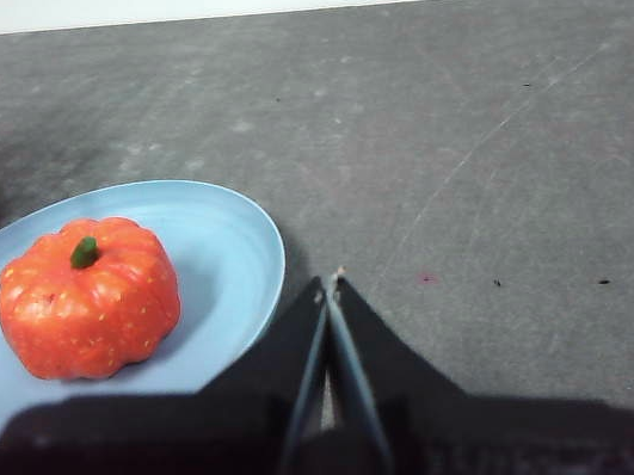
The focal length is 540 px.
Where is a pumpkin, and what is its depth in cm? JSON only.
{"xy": [88, 302], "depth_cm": 23.6}
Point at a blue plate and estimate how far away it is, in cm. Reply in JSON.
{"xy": [225, 247], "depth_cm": 33.2}
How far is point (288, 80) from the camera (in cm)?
55.1
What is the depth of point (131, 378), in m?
0.26
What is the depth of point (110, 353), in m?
0.24
